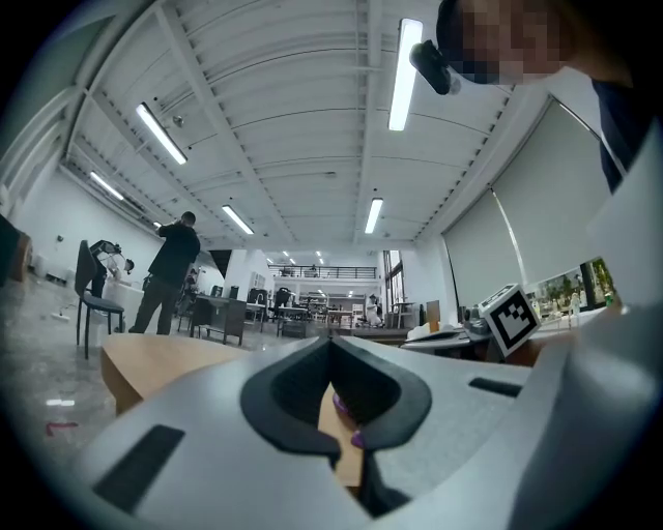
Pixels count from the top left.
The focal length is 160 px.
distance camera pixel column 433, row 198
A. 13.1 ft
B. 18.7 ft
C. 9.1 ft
C

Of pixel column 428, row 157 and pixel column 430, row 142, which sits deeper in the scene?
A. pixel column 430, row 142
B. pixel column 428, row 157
B

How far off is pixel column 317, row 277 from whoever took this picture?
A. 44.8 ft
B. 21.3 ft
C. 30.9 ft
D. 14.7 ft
D

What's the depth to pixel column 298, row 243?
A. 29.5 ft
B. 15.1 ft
B

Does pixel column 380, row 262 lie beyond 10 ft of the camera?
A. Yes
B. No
A

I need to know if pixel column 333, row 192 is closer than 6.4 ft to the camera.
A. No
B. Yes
A

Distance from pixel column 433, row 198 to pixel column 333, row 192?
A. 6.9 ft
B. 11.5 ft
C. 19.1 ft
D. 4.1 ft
A

